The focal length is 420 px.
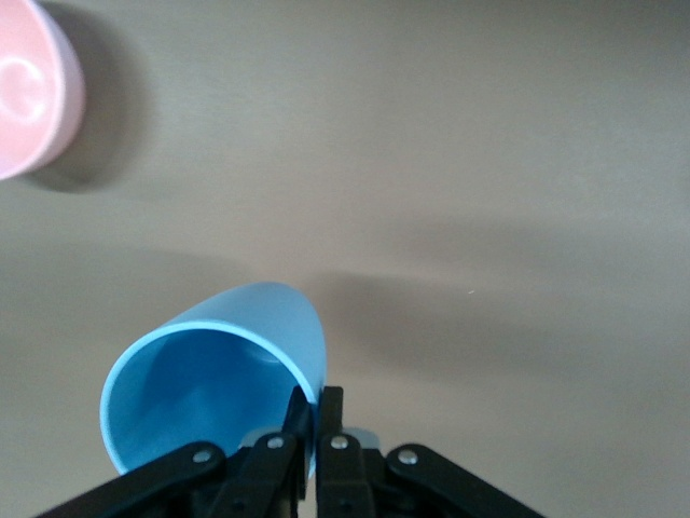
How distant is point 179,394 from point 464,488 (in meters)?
0.136

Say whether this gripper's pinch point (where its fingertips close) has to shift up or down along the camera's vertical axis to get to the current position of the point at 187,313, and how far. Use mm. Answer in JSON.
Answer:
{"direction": "up", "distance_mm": 39}

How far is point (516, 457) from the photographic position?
37.0cm

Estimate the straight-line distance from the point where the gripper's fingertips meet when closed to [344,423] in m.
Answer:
0.221

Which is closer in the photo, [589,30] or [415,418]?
[589,30]

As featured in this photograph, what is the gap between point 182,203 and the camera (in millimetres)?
329

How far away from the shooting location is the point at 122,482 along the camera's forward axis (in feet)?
0.324

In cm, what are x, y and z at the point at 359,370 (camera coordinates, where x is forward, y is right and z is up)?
(35.5, 1.0, -9.4)

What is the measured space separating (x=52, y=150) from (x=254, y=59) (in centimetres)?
15.3

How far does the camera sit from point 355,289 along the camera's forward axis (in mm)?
340

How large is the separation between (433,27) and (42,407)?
1.506 ft

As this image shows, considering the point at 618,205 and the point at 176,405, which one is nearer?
the point at 176,405

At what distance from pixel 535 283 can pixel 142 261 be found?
319 millimetres

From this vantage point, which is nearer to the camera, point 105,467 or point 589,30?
point 589,30

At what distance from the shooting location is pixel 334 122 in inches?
12.27

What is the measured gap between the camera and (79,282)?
13.66 inches

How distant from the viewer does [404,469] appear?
104mm

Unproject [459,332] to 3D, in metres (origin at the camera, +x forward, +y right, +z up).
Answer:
(0.345, 0.093, -0.060)

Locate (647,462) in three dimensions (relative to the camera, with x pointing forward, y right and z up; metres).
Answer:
(0.366, 0.265, -0.179)

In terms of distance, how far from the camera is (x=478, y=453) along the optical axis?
370 mm

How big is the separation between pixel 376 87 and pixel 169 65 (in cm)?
15.4

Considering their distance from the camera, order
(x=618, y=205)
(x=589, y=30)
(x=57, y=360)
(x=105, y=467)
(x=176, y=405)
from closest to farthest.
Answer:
1. (x=176, y=405)
2. (x=589, y=30)
3. (x=618, y=205)
4. (x=57, y=360)
5. (x=105, y=467)

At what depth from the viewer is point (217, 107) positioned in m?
0.312

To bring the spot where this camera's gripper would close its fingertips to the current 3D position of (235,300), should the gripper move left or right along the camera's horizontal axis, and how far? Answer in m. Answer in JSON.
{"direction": "left", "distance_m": 0.040}

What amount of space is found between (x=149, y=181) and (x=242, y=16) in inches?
5.58

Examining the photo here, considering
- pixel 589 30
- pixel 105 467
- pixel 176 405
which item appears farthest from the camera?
pixel 105 467

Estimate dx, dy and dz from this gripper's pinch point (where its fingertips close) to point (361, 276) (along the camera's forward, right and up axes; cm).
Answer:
(17.3, 2.2, 4.7)
